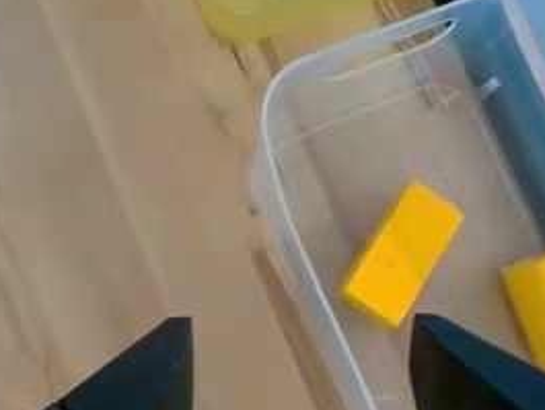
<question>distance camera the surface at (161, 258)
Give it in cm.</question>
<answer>The depth is 29.8 cm.</answer>
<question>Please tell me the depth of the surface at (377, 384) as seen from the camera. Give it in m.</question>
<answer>About 0.307 m from the camera.</answer>
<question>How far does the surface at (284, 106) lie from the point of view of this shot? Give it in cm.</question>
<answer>The surface at (284, 106) sits about 32.3 cm away.</answer>
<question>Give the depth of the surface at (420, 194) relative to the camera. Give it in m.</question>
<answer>Somewhere near 0.308 m.</answer>
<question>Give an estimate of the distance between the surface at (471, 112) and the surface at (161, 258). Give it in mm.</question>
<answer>It's about 172 mm.</answer>
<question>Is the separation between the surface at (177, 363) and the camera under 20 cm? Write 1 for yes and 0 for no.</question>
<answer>1</answer>
